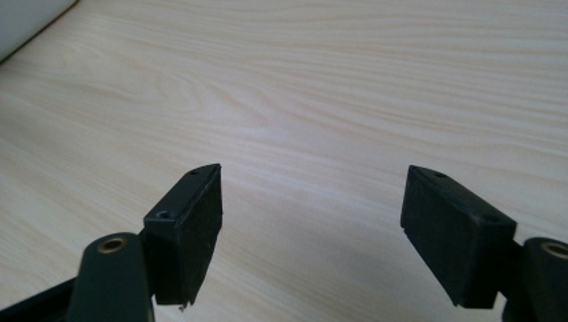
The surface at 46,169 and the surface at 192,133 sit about 0.123 metres from each other.
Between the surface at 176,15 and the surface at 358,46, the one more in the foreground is the surface at 358,46.
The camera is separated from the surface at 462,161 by 0.164 metres.
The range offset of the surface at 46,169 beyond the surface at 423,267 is 0.086 metres.
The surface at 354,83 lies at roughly 0.209 metres from the camera.
